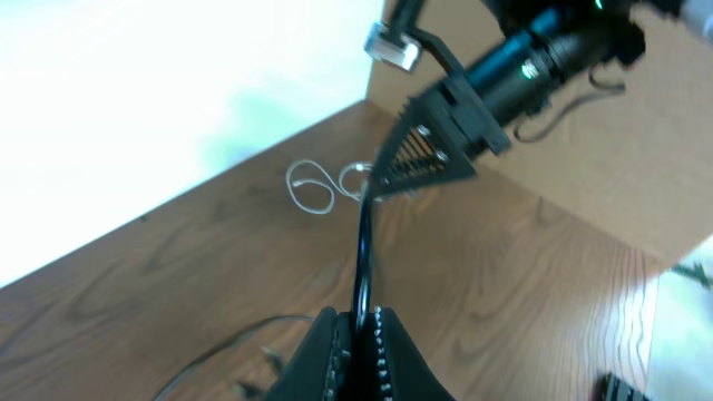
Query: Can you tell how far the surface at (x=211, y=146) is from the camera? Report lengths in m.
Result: Its depth is about 0.67 metres.
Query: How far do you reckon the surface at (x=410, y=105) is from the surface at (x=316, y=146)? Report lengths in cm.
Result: My estimate is 62 centimetres.
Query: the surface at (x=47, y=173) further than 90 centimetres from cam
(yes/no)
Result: No
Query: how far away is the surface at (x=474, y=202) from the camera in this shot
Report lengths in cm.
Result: The depth is 79 centimetres.
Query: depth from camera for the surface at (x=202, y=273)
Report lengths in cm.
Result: The depth is 56 centimetres.
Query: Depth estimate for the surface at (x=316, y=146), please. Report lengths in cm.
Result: It's roughly 84 centimetres from the lens.
